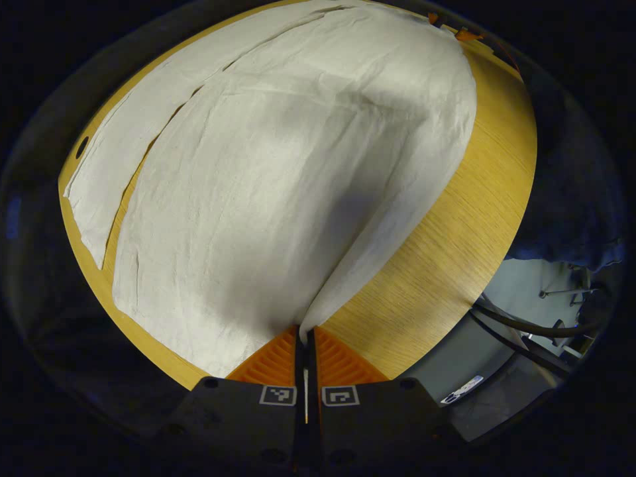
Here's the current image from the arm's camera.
If you stretched a string from the point at x=193, y=230 straight to the point at x=306, y=167, how long would it be? I need it in cm.
Answer: 9.9 cm.
Depth to the point at x=381, y=189, please. I need it in cm.
Answer: 13.1 cm.
Depth estimate for the point at x=271, y=335, please. I need it in cm.
Answer: 14.2 cm.
I need the actual distance from the point at x=317, y=307 to the point at x=271, y=335, not the on-screen one. I need it in cm.
Answer: 4.6 cm.
